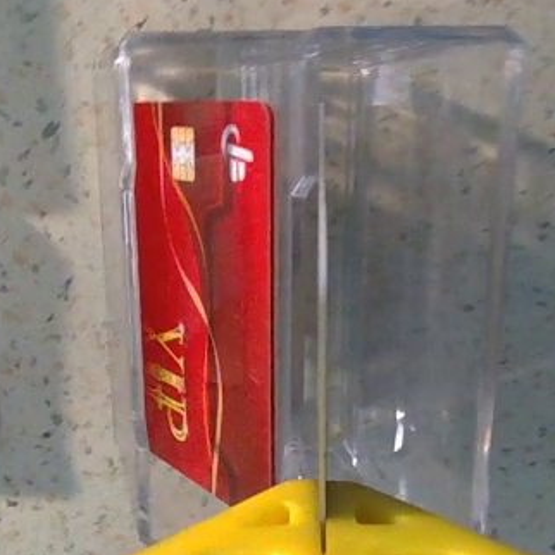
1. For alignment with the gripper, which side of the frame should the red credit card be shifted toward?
right
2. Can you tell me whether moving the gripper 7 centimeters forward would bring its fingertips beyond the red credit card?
yes
